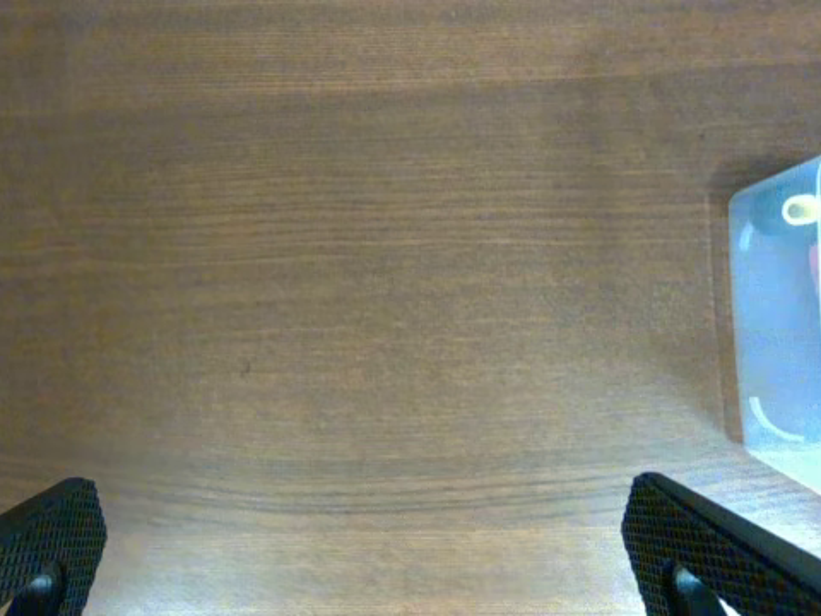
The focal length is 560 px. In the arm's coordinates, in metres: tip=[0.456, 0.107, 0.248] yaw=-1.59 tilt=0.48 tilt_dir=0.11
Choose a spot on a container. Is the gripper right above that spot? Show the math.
Container: pixel (797, 231)
Spot straight below the gripper: (393, 369)
Gap right in the image ≈ 0.213 m
Gap up in the image ≈ 0.079 m
Image right, in the arm's axes = (cos(yaw), sin(yaw)) = (cos(-1.59), sin(-1.59)) = (-0.019, -1.000)
Image up, in the arm's axes = (-sin(yaw), cos(yaw)) = (1.000, -0.019)
Move = gap right × image right + gap up × image up = 0.213 × (-0.019, -1.000) + 0.079 × (1.000, -0.019) = (0.075, -0.215) m
New position = tip + move = (0.456, 0.107) + (0.075, -0.215) = (0.531, -0.108) m
Length of the move = √(0.075² + (-0.215)²) = 0.228 m
Lined up (within 0.02 m)? 0.228 ≥ 0.02, so no
